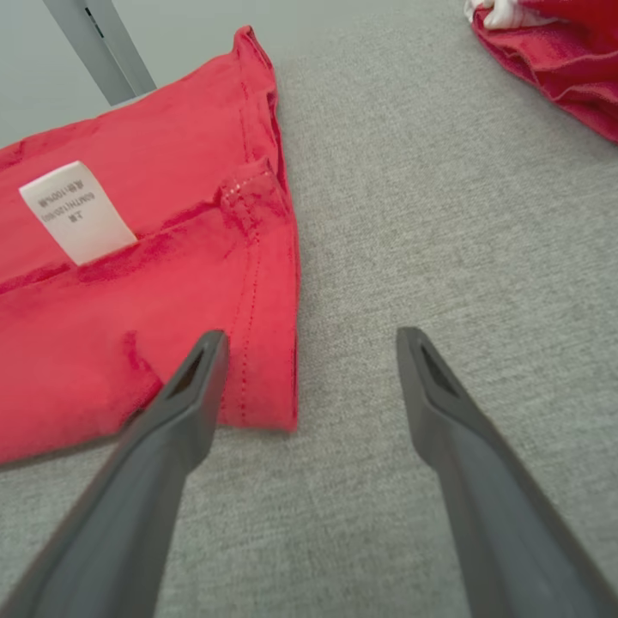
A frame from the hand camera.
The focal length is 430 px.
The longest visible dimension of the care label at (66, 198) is 34mm.
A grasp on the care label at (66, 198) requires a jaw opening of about 24mm.
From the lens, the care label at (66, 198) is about 142mm away.
